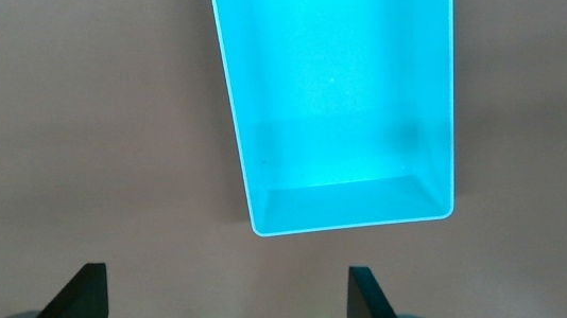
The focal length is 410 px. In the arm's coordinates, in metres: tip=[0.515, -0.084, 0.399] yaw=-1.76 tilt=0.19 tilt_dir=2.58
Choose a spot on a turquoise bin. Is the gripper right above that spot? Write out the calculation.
Turquoise bin: at (337, 32)
Spot straight below the gripper: (268, 82)
Offset right in the image ≈ 0.087 m
Offset up in the image ≈ 0.065 m
Image right, in the arm's axes = (cos(yaw), sin(yaw)) = (cos(-1.76), sin(-1.76)) = (-0.188, -0.982)
Image up, in the arm's axes = (-sin(yaw), cos(yaw)) = (0.982, -0.188)
Move = offset right × image right + offset up × image up = 0.087 × (-0.188, -0.982) + 0.065 × (0.982, -0.188) = (0.047, -0.098) m
Target = tip + move = (0.515, -0.084) + (0.047, -0.098) = (0.562, -0.182) m
Length of the move = √(0.047² + (-0.098)²) = 0.109 m
Lined up (within 0.02 m)? 0.109 ≥ 0.02, so no
